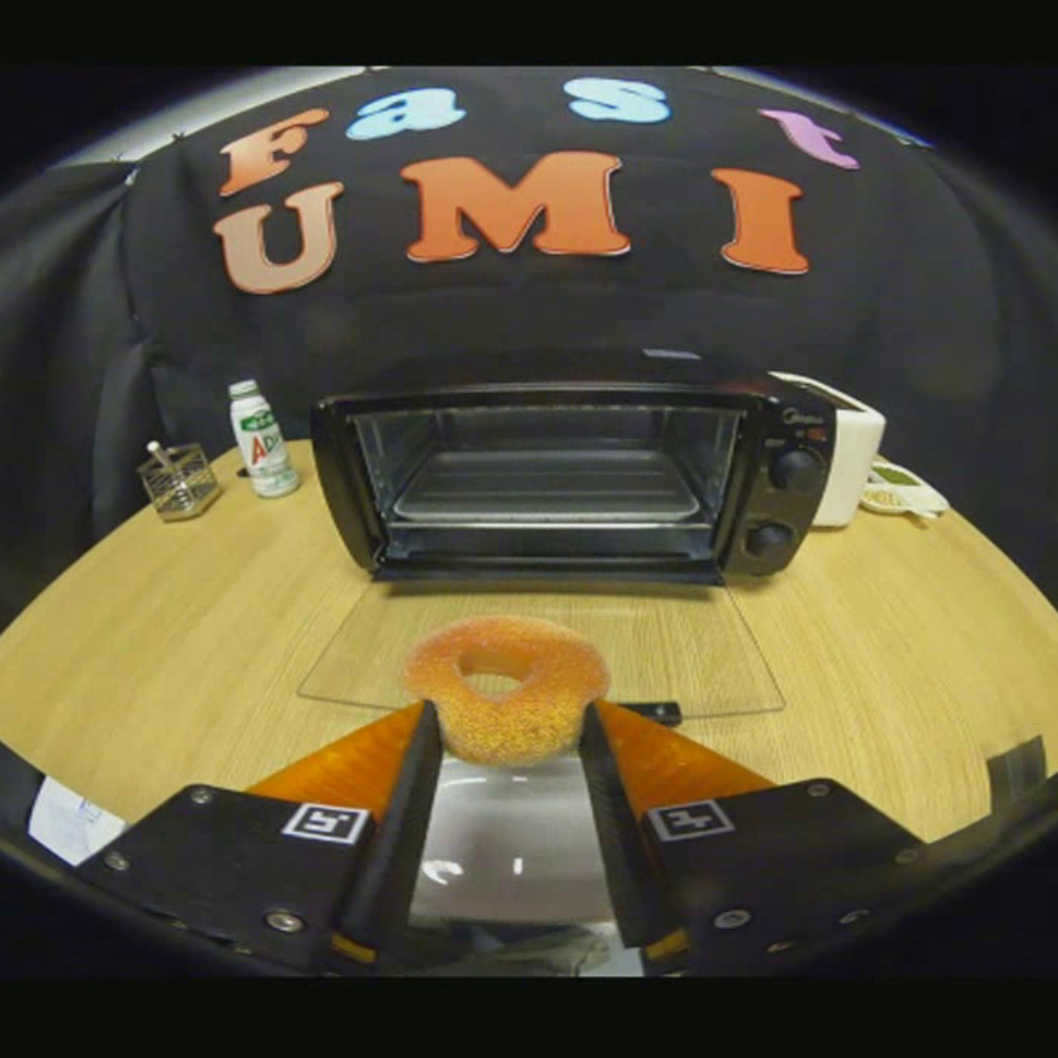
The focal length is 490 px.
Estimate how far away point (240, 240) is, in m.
0.698
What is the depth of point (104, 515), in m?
0.896
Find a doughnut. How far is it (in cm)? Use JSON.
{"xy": [515, 728], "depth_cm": 13.5}
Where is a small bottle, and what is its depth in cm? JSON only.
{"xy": [256, 430], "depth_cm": 55.0}
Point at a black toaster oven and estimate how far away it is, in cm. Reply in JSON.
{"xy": [521, 465], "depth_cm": 47.2}
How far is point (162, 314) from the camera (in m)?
0.812
